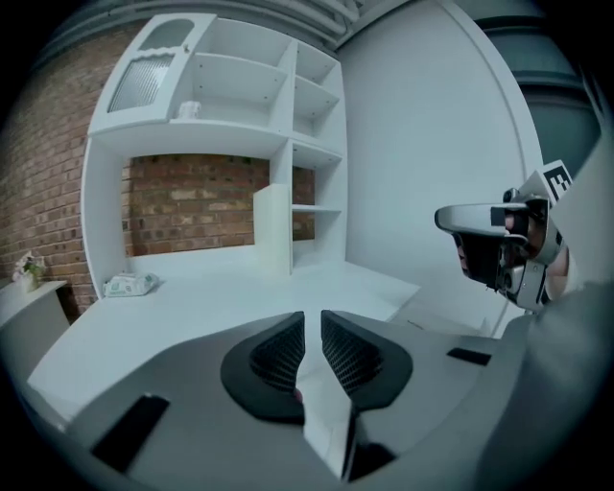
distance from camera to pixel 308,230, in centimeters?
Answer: approximately 91.1 cm
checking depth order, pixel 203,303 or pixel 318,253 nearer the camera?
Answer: pixel 203,303
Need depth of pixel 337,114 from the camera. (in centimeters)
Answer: approximately 56.9 cm
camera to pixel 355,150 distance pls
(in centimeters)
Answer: approximately 90.6 cm
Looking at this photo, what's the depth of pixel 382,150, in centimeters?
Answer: approximately 74.4 cm
